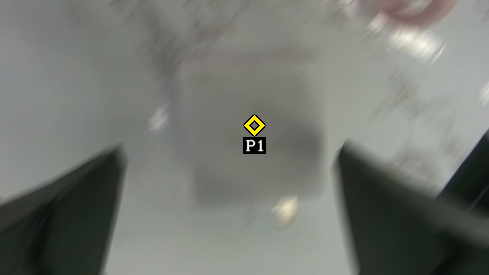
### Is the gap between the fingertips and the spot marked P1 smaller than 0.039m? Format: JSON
{"value": true}

